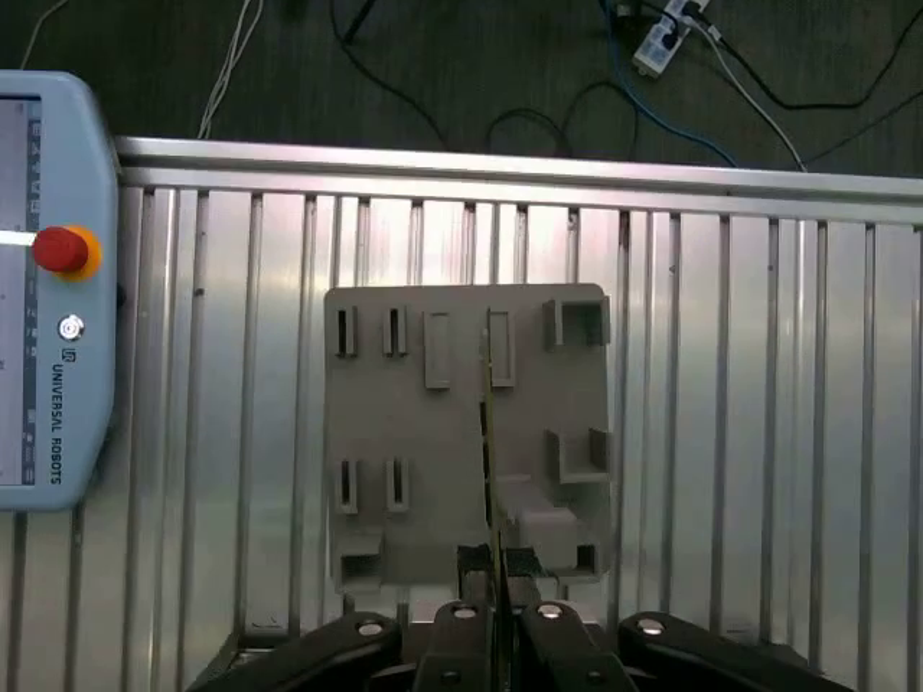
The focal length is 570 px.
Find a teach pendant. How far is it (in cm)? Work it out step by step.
Location: (51, 289)
Edges: (59, 74), (59, 508)
Size in pixels = 508 - 74 = 434 px
Actual size: about 29.0 cm
Depth = focal length * actual size / size in pixels = 570 * 29.0 / 434 = 38.1 cm
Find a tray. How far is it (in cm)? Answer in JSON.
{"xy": [377, 418], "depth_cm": 41.8}
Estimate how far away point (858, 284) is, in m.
0.446
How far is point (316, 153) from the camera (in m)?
0.428
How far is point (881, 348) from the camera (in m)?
0.445
